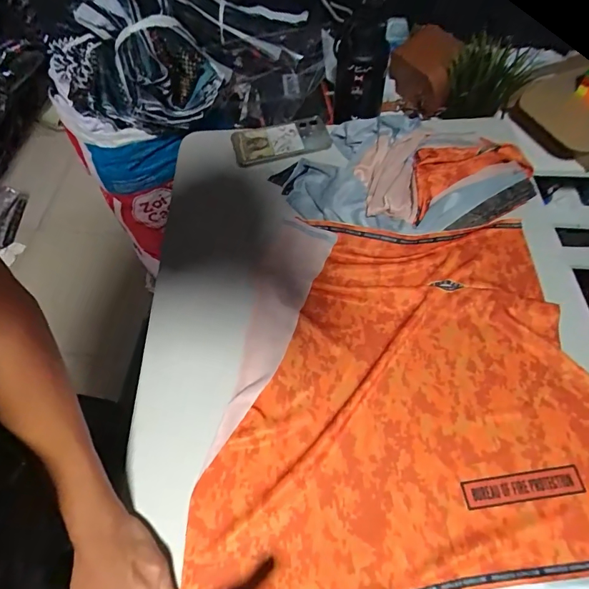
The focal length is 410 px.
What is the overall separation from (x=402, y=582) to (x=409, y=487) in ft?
0.29

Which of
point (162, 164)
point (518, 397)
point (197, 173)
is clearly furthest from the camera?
point (162, 164)

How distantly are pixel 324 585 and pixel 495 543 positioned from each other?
0.591 ft

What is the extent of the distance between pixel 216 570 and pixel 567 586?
347mm

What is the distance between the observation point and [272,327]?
56.5cm

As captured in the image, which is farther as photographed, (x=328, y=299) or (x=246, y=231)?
(x=246, y=231)

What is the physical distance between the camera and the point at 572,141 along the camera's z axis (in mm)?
847

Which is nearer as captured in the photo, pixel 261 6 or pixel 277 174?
pixel 277 174

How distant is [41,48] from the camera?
5.233ft

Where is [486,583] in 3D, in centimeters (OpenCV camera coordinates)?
(19.0, 28.6, 40.3)

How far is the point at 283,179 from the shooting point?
693 millimetres

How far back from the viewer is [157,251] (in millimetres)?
1129

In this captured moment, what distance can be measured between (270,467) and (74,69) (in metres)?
0.85

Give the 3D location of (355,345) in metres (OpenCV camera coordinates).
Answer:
(0.081, 0.068, 0.543)

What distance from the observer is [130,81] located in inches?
28.07

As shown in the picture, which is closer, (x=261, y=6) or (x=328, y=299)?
(x=328, y=299)

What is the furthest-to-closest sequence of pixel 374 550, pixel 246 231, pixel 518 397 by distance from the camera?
pixel 246 231 → pixel 518 397 → pixel 374 550

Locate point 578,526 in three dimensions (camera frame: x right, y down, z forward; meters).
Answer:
(0.294, 0.240, 0.421)

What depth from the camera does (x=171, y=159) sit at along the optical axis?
36.48 inches

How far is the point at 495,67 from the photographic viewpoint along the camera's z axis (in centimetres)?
73.2

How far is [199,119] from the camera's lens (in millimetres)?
844

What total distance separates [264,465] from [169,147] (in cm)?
71.1

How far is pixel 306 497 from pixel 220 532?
9.8 centimetres
